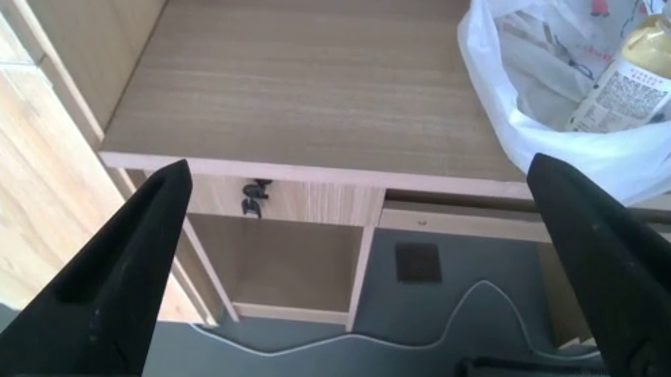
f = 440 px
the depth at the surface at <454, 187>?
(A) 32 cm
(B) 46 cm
(B) 46 cm
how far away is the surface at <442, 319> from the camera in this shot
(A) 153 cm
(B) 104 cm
(B) 104 cm
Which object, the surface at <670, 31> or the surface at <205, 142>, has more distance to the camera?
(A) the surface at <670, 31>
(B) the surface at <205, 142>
(B) the surface at <205, 142>
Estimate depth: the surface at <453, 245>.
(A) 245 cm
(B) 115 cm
(B) 115 cm
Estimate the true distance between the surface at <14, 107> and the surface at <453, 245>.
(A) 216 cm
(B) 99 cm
(B) 99 cm
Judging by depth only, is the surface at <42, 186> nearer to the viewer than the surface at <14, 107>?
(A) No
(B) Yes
(A) No
